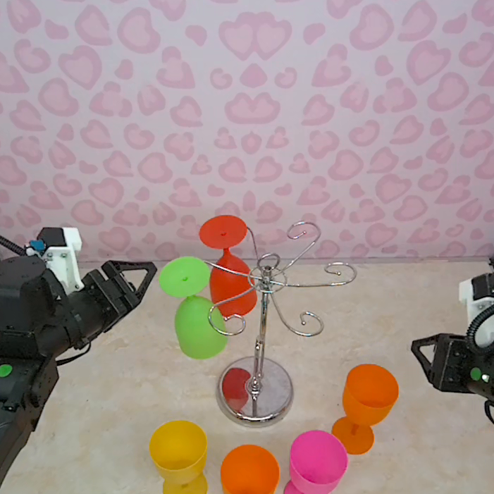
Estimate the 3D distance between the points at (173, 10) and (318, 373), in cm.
69.3
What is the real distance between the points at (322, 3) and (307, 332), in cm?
55.0
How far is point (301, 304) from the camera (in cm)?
114.2
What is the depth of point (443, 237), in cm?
121.9
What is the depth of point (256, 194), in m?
1.128
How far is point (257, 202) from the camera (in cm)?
114.0
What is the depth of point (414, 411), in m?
0.991
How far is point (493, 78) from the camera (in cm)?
93.6
